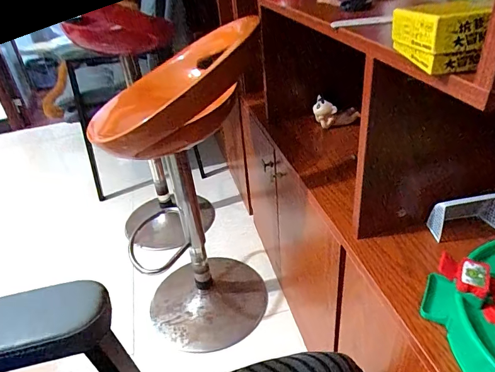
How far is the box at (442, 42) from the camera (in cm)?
36.5
